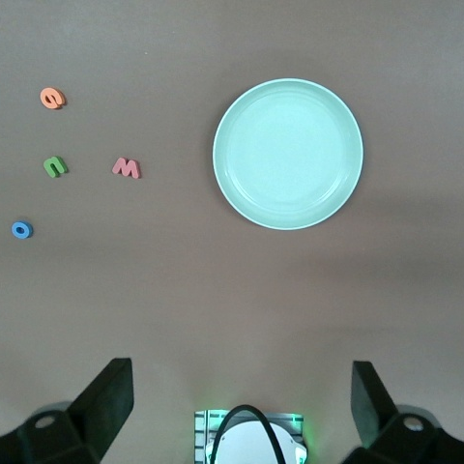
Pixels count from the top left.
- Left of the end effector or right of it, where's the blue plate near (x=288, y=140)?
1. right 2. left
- 1
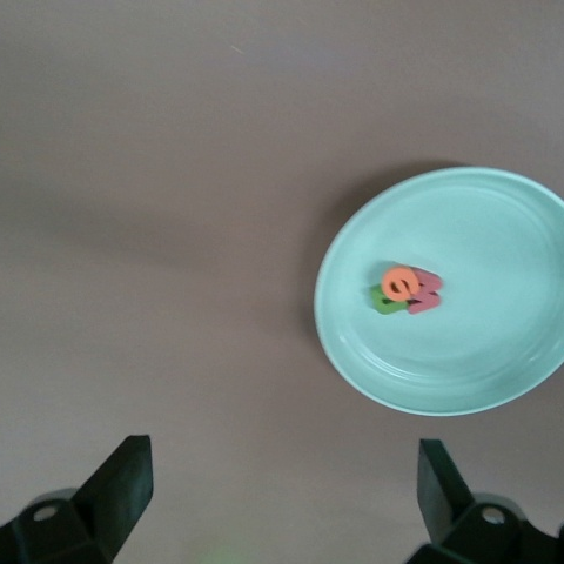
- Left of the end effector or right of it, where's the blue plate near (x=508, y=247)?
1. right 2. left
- 1
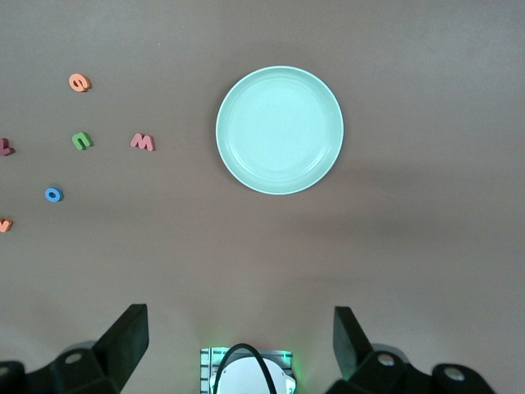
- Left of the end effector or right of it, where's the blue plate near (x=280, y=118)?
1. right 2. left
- 1
